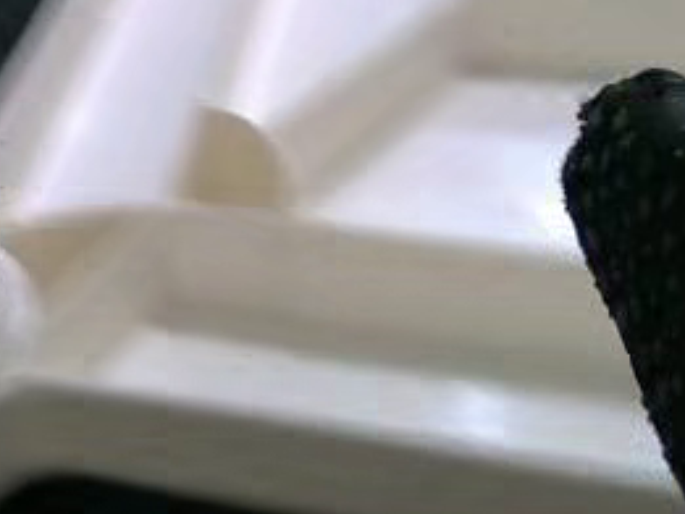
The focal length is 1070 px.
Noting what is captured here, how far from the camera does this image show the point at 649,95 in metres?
0.095

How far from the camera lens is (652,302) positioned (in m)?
0.090

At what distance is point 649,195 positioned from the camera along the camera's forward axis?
0.091m

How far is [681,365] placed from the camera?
3.41 inches
